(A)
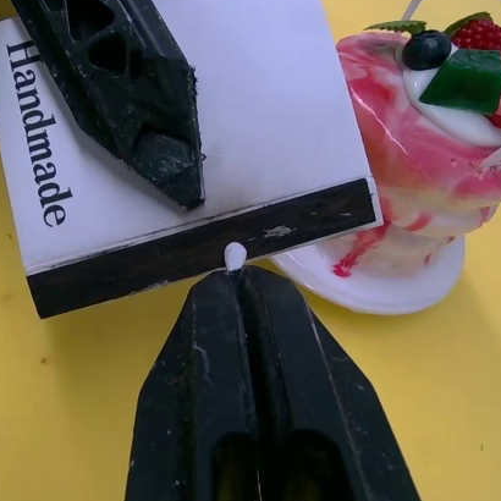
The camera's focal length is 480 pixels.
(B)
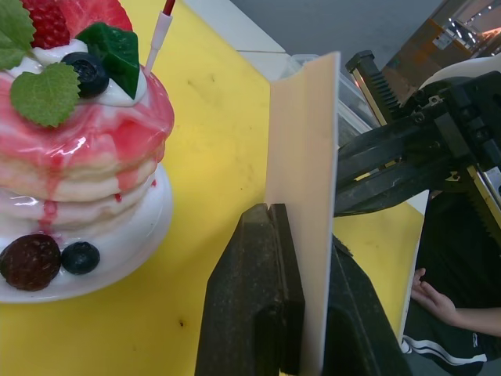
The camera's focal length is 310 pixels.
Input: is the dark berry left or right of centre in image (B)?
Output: left
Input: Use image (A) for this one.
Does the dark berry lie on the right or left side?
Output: right
